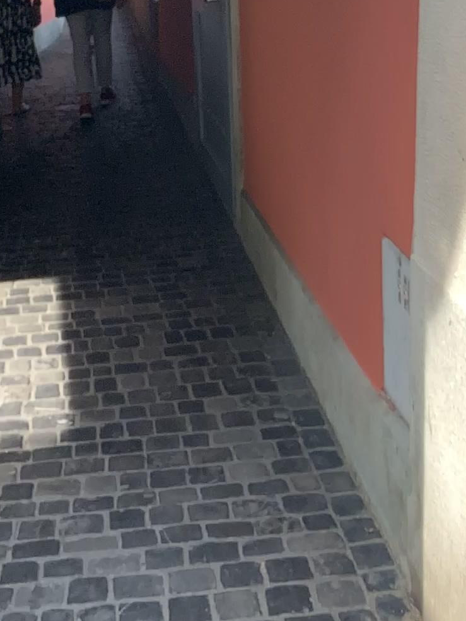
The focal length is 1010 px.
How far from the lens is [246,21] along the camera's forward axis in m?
3.84

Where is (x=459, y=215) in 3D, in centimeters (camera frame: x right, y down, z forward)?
(39, -16, 171)

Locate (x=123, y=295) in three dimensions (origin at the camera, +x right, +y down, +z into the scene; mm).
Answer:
(-423, -59, 3952)

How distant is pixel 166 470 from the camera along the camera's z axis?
277 centimetres

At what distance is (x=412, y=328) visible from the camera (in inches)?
85.4

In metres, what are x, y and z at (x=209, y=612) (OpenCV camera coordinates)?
(-0.05, 0.65, 2.25)

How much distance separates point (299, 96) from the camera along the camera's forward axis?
10.1 feet

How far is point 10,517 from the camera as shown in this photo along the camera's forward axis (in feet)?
8.45

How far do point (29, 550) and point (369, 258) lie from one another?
1.06 meters

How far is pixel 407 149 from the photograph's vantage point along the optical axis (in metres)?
2.08

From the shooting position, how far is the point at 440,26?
1.71 meters

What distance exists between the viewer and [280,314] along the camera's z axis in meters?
3.63

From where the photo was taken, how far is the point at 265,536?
2481 millimetres
